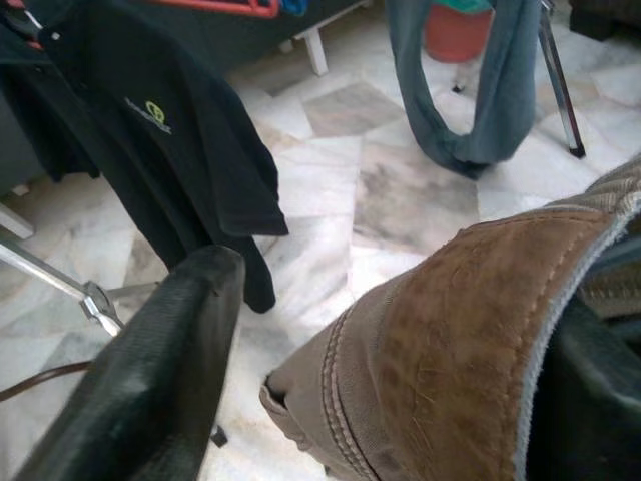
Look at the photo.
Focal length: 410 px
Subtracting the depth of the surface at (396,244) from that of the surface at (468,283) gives -35.9 in.
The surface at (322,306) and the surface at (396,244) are 9.3 in apart.
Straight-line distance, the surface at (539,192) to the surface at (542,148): 6.1 in.
